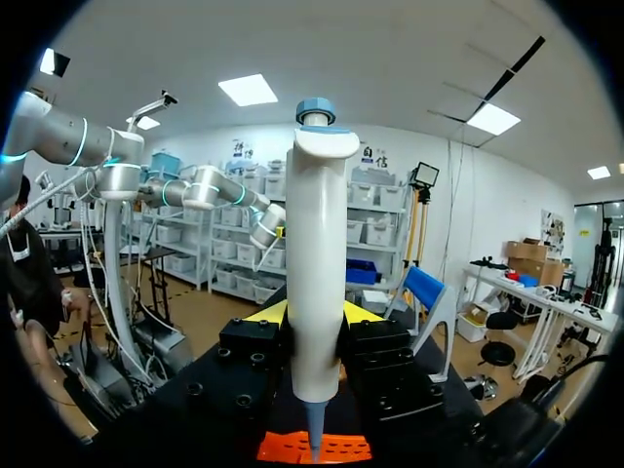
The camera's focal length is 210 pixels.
the surface at x=337, y=123 camera depth	2.7 meters
the surface at x=165, y=222 observed depth	3.1 meters
range to the surface at x=485, y=288	2.3 meters
the surface at x=470, y=194 distance from viewpoint	2.4 meters
the surface at x=368, y=187 camera depth	2.2 meters
range to the surface at x=210, y=264	2.5 meters
true distance the surface at x=368, y=187 to the surface at x=165, y=222	3.5 meters
the surface at x=420, y=150 distance to camera	2.5 meters
